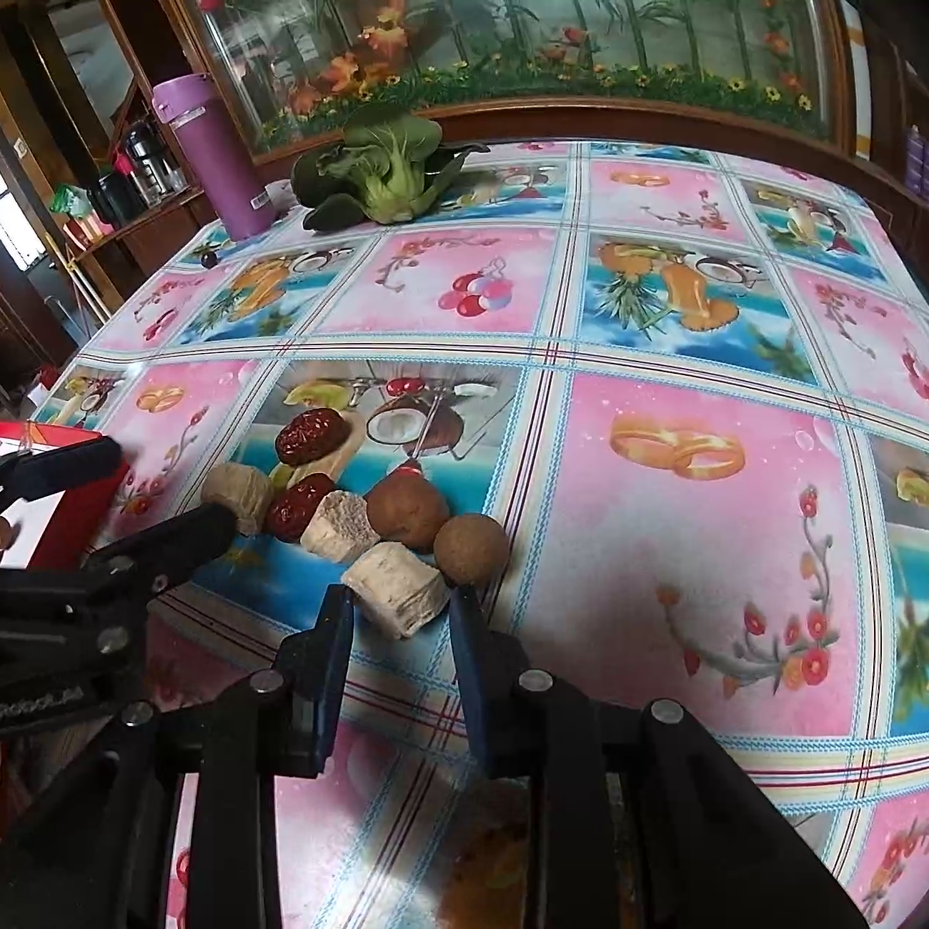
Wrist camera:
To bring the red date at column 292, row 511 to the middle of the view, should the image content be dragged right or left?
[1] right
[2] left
[1]
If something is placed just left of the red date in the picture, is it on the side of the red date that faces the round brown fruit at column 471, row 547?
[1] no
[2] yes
[1]
